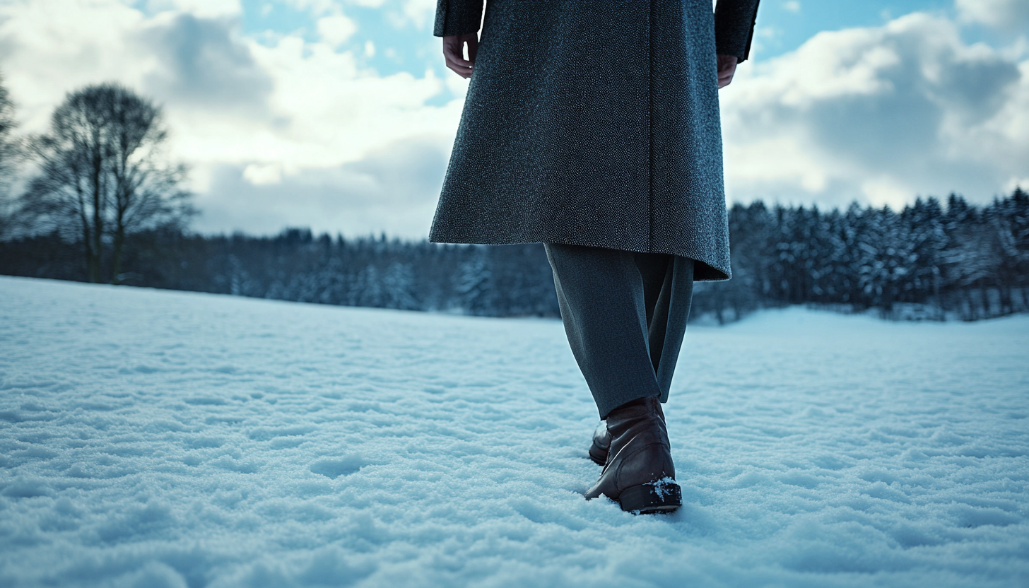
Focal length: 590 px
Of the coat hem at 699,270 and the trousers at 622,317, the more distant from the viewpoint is the coat hem.
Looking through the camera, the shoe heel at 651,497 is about 83 centimetres away.
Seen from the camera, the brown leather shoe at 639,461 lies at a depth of 85 centimetres.
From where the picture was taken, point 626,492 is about 85 centimetres away.
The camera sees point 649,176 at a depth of 90 centimetres.
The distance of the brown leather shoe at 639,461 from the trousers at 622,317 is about 21 centimetres.
